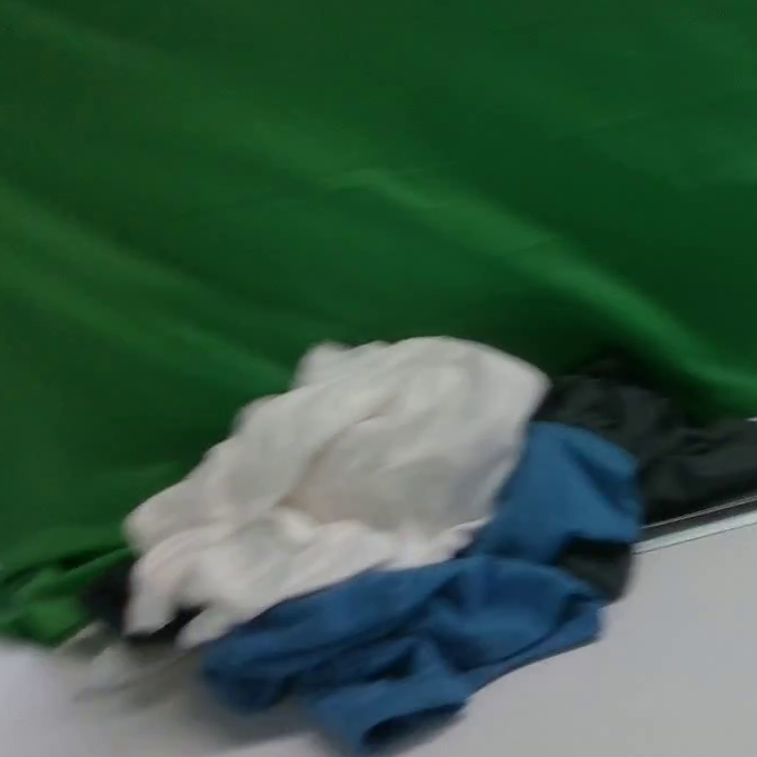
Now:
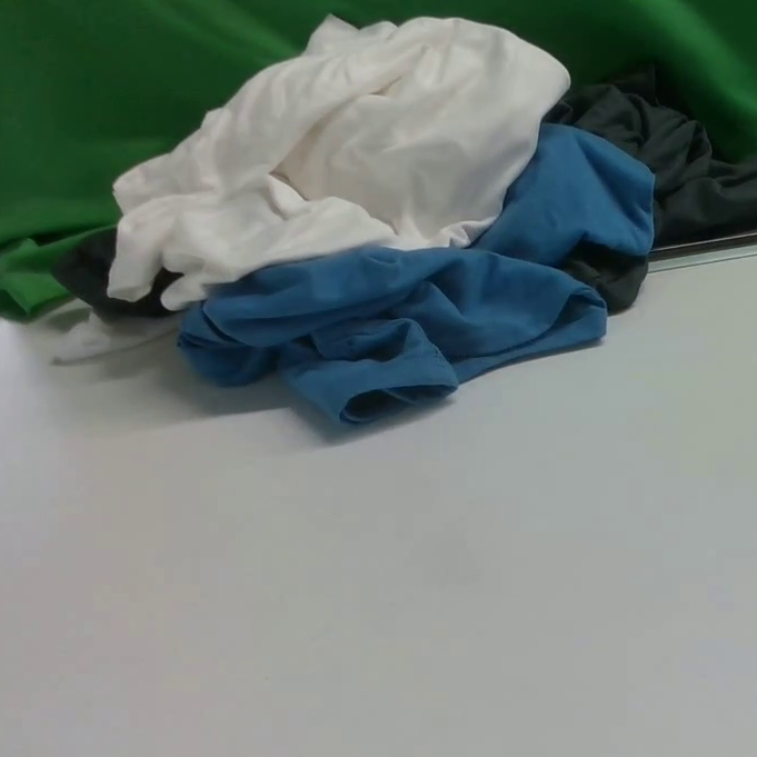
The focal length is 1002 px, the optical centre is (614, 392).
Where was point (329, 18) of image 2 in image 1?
[317, 344]
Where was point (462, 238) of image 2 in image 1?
[461, 540]
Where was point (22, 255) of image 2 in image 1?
[45, 584]
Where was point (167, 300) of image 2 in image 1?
[187, 638]
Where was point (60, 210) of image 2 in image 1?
[79, 536]
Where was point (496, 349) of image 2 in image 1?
[502, 655]
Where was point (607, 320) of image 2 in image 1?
[603, 613]
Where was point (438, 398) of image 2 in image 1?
[451, 714]
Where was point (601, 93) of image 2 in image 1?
[575, 384]
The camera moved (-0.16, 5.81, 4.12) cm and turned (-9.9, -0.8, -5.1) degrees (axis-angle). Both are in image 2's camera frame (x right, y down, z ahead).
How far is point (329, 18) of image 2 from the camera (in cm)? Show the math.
Match in image 1: (317, 344)
Lens distortion: small
Corrected for the turn = (317, 344) rotated by (9.9, 0.8, 5.1) degrees = (338, 141)
Shift in y = 141 - 18 = 123 px
Pixels from centre = 141 - 392 = -251 px
Depth = (focal length * move down - pixels from centre * move ahead) / shift = (1002 * 5.81 - (-251) * 4.12) / 123 = (5821.62 - (-1034.12)) / 123 = 6855.74 / 123 = 55.7 cm
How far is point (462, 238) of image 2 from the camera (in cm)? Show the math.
Match in image 1: (461, 540)
Lens distortion: small
Corrected for the turn = (461, 540) rotated by (9.9, 0.8, 5.1) degrees = (472, 353)
Shift in y = 353 - 238 = 115 px
Pixels from centre = 353 - 392 = -39 px
Depth = (focal length * move down - pixels from centre * move ahead) / shift = (1002 * 5.81 - (-39) * 4.12) / 115 = (5821.62 - (-160.68)) / 115 = 5982.3 / 115 = 52.0 cm
